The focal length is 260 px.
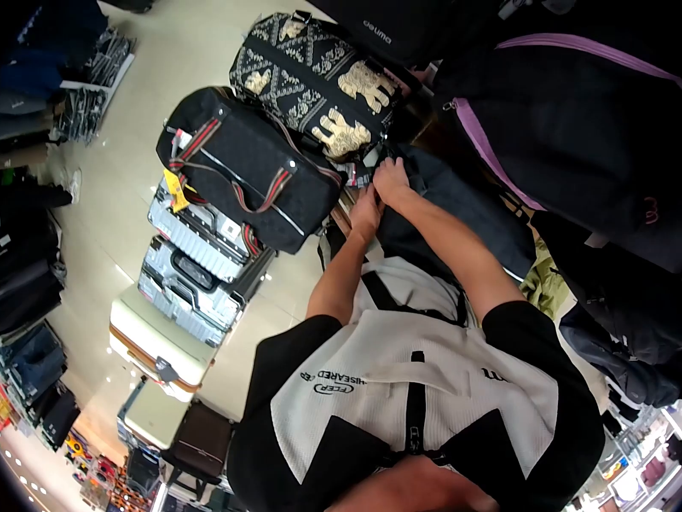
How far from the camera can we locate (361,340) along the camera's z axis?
307 mm

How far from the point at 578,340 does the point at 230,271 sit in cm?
115.0

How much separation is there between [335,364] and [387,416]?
0.301 feet

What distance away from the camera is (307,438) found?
0.654 ft

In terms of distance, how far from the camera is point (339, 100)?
48.7 cm

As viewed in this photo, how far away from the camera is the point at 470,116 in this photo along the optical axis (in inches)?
11.25

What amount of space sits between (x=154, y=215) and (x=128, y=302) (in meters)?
0.405

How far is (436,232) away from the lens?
0.384m

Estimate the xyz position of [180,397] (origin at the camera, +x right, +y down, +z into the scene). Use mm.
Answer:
(-762, 653, 925)

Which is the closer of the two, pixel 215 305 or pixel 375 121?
pixel 375 121

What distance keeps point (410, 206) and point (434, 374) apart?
0.305m

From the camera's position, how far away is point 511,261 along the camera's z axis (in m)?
0.621

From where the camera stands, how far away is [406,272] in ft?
1.779

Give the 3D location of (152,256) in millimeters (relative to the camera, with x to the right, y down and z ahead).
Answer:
(-693, -1, 780)

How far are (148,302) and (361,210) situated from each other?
927 millimetres

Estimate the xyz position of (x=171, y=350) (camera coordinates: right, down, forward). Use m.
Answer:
(-0.690, 0.372, 0.847)

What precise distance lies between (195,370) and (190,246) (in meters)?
0.536

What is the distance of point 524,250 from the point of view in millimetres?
612

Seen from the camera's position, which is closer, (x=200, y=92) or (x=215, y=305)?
(x=200, y=92)

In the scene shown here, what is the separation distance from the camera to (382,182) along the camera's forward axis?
0.541 meters
